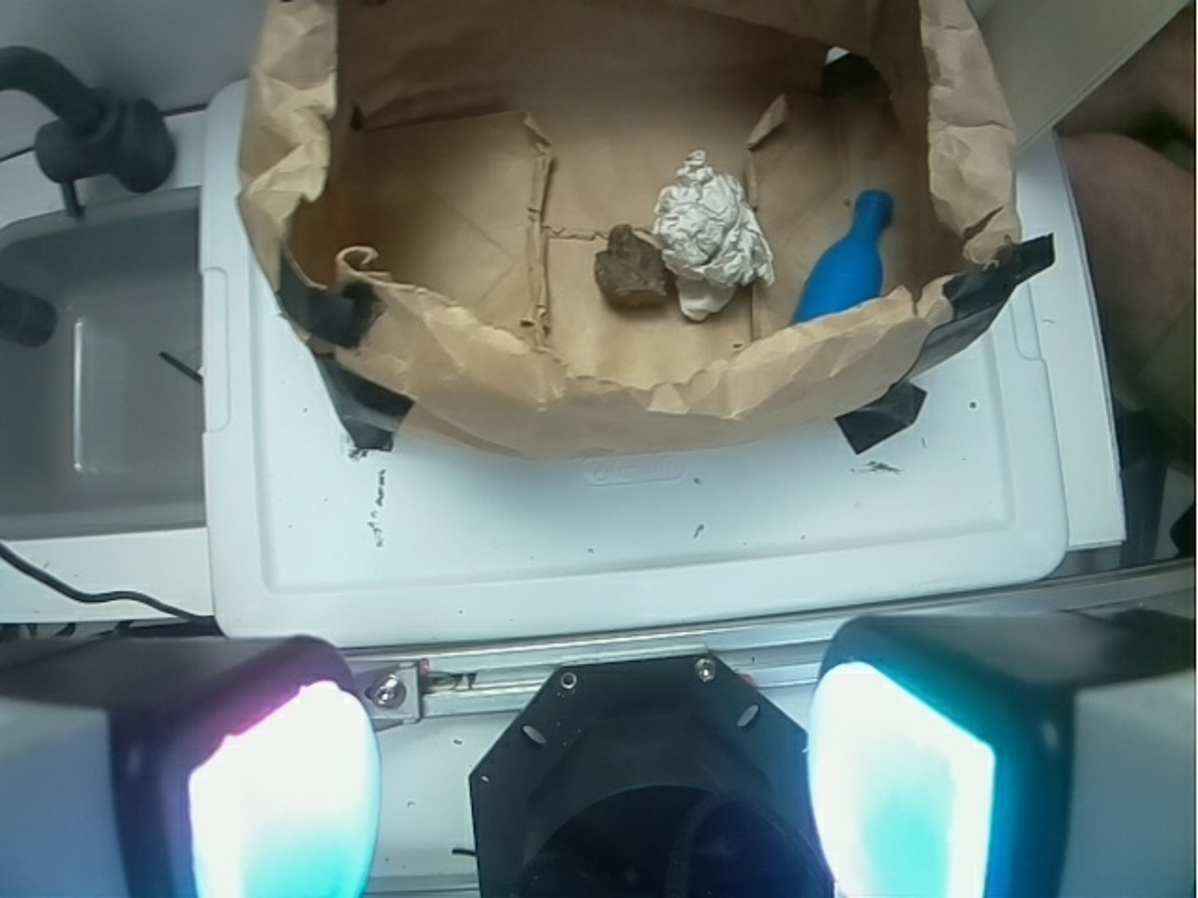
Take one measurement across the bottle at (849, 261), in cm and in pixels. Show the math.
True size ≈ 2.8 cm
Opposite edges: (828, 251), (883, 279)
Apparent size = √((883 - 828)² + (279 - 251)²) = 62 px
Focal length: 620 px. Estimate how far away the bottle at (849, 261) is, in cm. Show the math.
Depth = focal length · true size / apparent size = 620 · 2.8 / 62 = 28.0 cm
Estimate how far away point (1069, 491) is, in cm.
28.6
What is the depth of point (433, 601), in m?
0.289
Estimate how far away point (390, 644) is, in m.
0.289
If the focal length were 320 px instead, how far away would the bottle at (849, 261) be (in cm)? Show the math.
Depth = focal length · true size / apparent size = 320 · 2.8 / 62 = 14.5 cm
